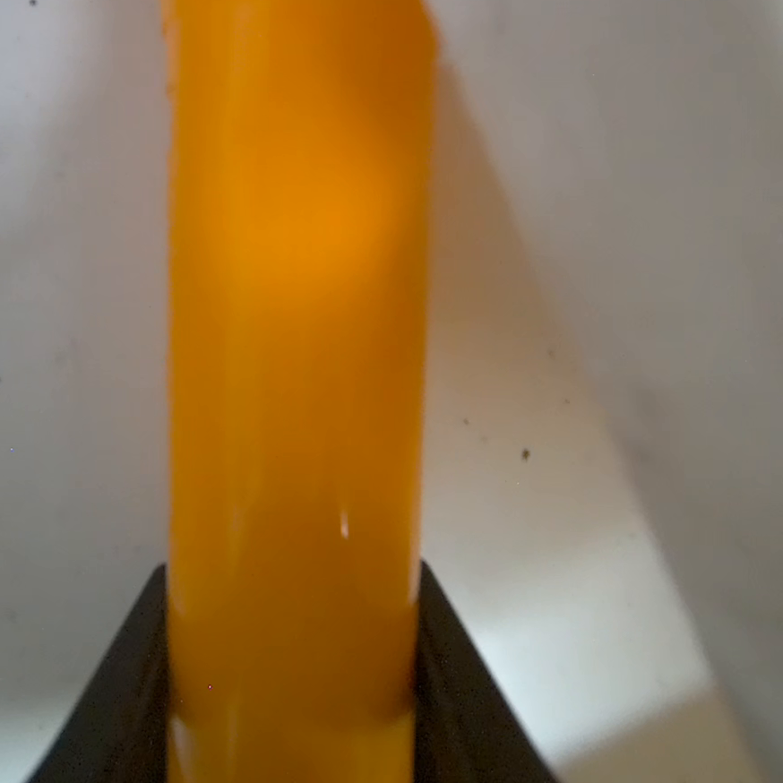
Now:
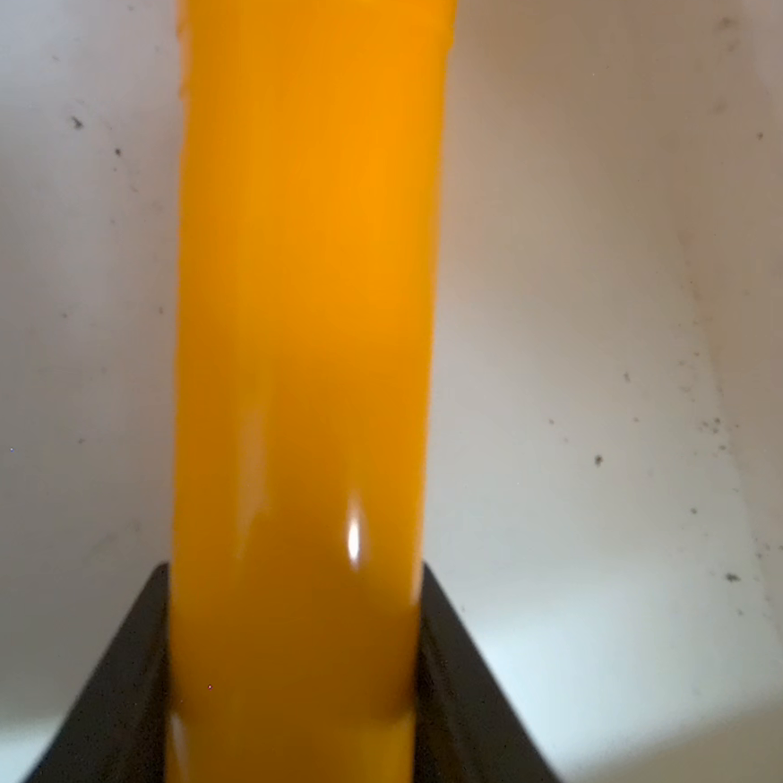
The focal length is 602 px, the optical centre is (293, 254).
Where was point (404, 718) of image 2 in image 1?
on the gripper
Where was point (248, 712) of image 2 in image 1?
moved
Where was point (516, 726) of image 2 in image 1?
on the gripper
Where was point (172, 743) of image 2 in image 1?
on the gripper
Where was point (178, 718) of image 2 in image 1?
on the gripper
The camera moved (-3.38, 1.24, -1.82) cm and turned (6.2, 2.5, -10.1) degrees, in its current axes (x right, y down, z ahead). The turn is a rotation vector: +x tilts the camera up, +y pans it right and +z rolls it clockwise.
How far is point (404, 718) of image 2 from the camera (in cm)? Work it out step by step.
Match in image 1: it moves with the camera, so can't triangulate
Depth ~ 7.3 cm
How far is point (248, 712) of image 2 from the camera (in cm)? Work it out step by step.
Match in image 1: it moved, so can't triangulate
Depth ~ 6.7 cm
